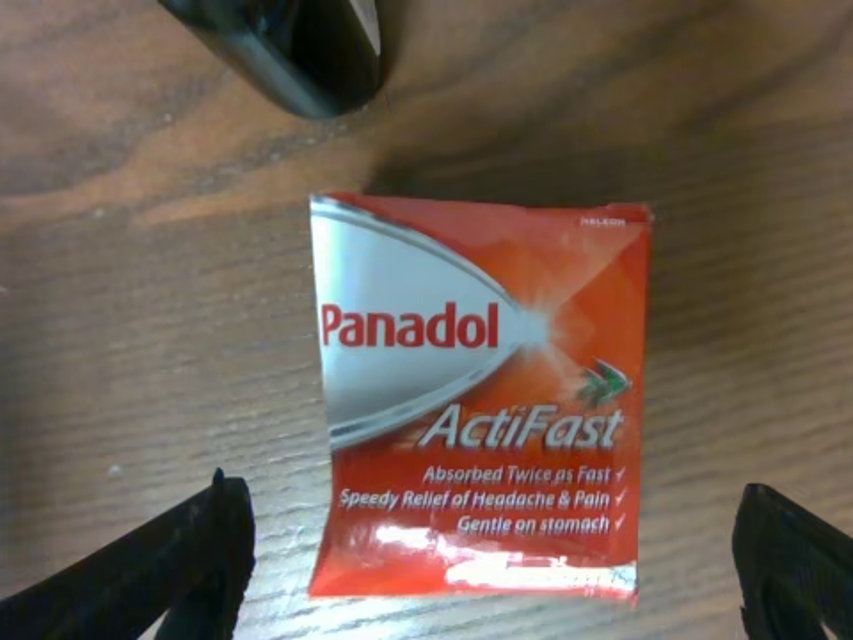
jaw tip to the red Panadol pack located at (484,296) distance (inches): 1.7
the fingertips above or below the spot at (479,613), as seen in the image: above
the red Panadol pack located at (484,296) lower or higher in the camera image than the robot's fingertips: higher
